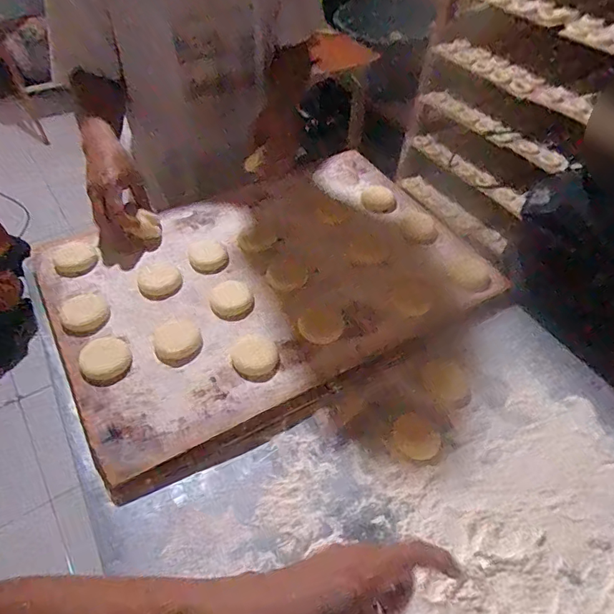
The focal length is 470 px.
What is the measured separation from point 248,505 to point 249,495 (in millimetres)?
11

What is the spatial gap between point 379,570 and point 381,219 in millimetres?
598

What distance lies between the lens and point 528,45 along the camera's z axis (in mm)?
1561

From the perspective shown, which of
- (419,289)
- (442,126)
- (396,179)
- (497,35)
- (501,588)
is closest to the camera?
(501,588)

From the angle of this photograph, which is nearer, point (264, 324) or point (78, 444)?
point (78, 444)

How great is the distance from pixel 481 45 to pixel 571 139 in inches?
17.07

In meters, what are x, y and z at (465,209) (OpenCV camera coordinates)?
(0.653, -0.399, 1.932)

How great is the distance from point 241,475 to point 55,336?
30.2 centimetres

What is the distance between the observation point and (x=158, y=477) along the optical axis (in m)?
0.516

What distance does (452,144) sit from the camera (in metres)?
1.826

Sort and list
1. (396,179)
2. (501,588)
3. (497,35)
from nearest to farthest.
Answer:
(501,588) < (497,35) < (396,179)

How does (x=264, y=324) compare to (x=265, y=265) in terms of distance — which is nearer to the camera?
(x=264, y=324)

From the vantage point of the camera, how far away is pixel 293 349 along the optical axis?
62.5 cm

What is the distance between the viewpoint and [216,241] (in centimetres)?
73.8

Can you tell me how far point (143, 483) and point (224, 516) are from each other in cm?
9.6

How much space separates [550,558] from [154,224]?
67.1 centimetres

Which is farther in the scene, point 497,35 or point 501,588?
point 497,35

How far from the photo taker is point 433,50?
1620 millimetres

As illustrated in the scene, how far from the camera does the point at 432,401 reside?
603mm

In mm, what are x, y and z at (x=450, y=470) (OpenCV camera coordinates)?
(168, 192, 549)

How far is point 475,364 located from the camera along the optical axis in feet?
2.116

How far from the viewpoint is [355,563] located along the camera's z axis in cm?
33.5

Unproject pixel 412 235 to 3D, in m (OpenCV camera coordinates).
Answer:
(0.180, -0.122, 0.801)
